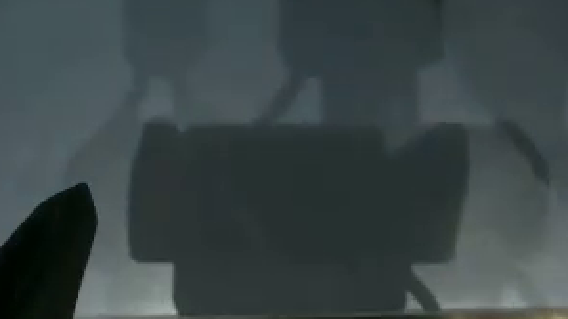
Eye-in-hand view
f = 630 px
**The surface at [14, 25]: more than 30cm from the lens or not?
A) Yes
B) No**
B) No

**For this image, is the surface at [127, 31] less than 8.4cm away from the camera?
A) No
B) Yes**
A) No

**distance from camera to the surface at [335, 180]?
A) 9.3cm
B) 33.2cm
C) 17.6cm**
C) 17.6cm

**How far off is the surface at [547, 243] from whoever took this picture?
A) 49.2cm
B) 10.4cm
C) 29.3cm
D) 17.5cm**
D) 17.5cm

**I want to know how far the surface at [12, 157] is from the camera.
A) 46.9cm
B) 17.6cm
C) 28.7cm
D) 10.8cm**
B) 17.6cm

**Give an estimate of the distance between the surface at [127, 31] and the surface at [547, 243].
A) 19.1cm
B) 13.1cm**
B) 13.1cm

